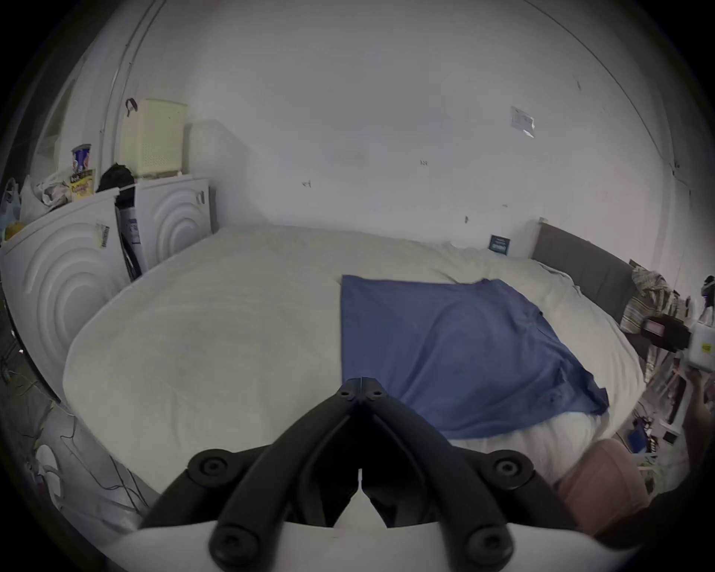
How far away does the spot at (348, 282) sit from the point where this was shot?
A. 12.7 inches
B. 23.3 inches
B.
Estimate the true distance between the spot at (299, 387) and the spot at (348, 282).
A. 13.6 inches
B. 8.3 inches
A.
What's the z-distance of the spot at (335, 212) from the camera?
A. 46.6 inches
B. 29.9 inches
A.
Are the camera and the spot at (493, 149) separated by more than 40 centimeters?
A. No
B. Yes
B.
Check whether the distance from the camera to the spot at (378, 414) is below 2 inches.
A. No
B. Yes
A.
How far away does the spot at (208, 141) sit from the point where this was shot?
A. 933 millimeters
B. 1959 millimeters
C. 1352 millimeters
A.
